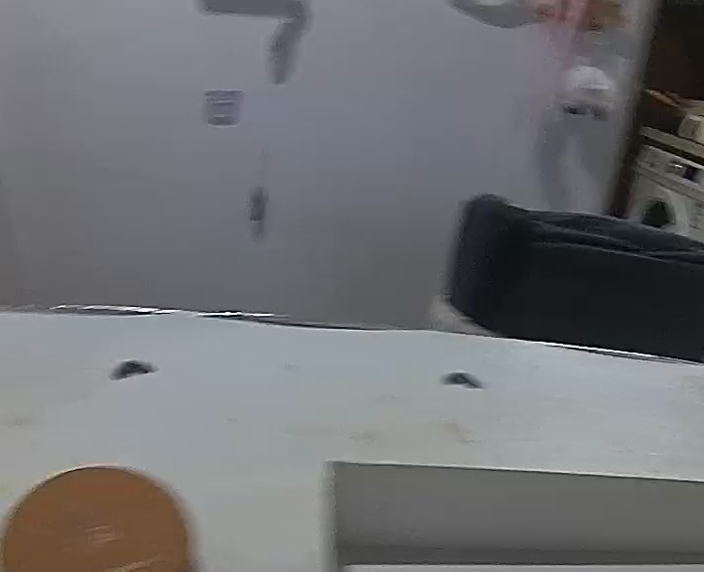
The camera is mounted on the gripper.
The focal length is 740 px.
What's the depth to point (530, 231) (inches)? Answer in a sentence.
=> Point (530, 231) appears at a camera distance of 32.0 in.
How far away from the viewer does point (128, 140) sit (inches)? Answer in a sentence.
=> The camera is separated from point (128, 140) by 46.1 in.
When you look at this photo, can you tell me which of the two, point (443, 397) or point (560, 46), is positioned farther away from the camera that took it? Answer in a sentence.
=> Ranking point (443, 397) and point (560, 46) by depth, the farther comes out as point (560, 46).
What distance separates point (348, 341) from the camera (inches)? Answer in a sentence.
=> The distance from the camera to point (348, 341) is 24.7 in.
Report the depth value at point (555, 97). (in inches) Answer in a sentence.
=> In camera coordinates, point (555, 97) has a depth of 47.2 in.
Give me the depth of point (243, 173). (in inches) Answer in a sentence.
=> The camera is separated from point (243, 173) by 47.6 in.
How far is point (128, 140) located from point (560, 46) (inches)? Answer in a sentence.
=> The estimated distance from point (560, 46) to point (128, 140) is 28.0 in.
